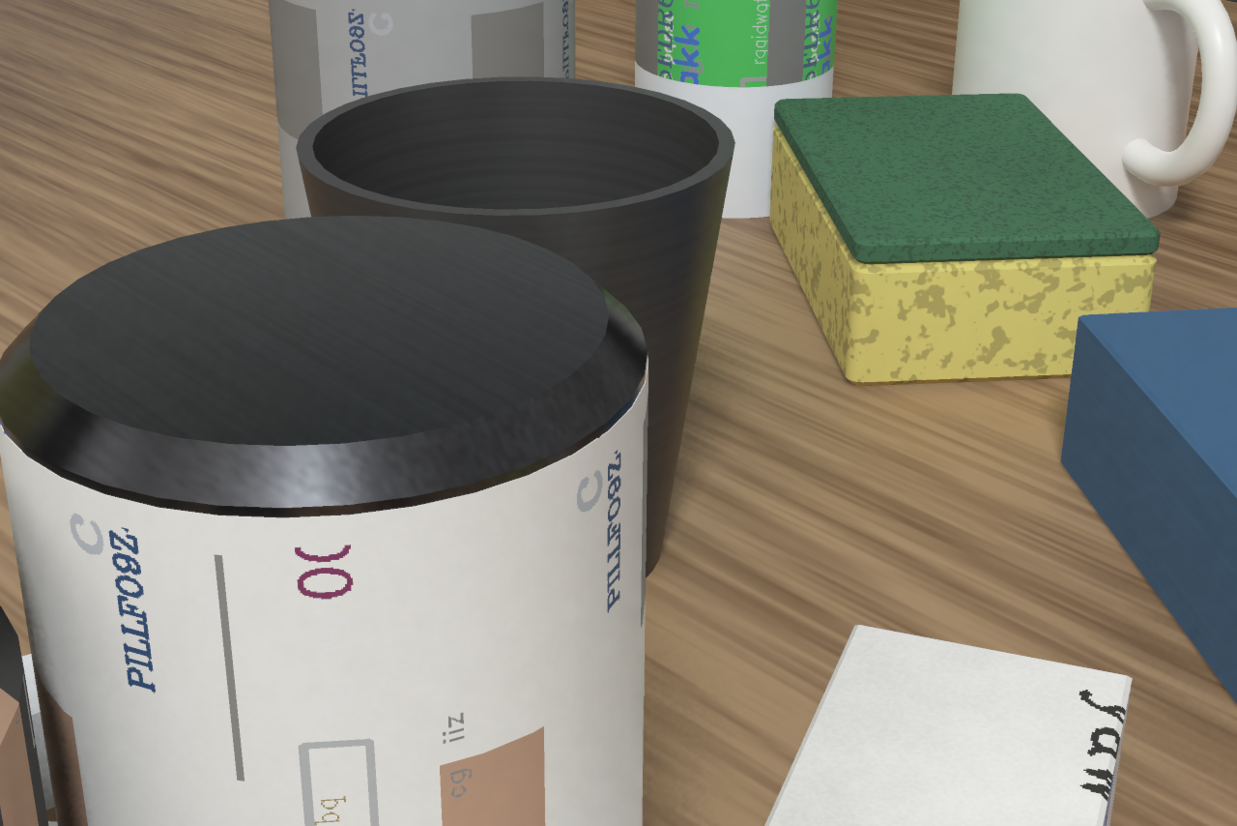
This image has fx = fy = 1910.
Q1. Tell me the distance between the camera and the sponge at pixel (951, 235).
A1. about 45.0 cm

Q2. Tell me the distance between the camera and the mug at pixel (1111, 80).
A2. about 54.5 cm

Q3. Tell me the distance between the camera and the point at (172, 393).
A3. about 17.8 cm

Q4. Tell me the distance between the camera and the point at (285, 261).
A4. about 20.8 cm

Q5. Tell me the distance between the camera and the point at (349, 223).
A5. about 21.8 cm

